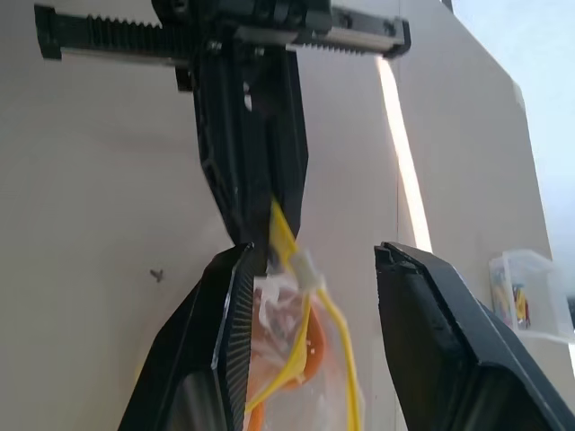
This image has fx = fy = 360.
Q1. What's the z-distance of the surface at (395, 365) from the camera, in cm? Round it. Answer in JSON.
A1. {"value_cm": 8}

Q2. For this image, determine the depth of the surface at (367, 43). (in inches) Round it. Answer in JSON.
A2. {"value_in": 5}

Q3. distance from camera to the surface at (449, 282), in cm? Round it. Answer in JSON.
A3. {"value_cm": 7}

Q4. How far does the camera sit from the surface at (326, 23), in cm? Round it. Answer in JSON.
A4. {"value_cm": 12}

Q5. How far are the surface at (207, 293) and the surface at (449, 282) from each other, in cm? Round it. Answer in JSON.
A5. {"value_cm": 5}

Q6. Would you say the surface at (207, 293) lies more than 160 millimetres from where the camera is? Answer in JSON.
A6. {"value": false}

